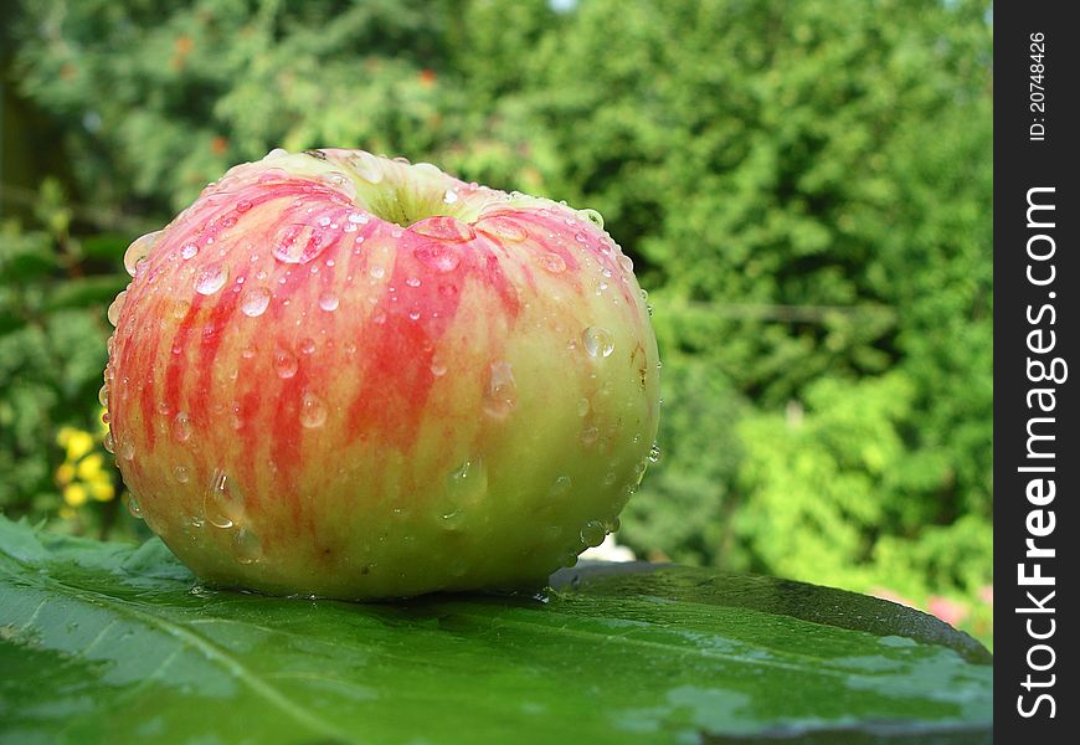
The apple at (x=378, y=380) appears at a camera distance of 19.2cm.
From the lens, the surface at (x=328, y=502) is about 19.4cm away.
The z-distance from the camera to the surface at (x=212, y=436) is 19.6cm.
The surface at (x=486, y=476) sits 19.5cm from the camera.
The distance from the apple at (x=378, y=380) to the surface at (x=486, y=476) is 1.9cm.
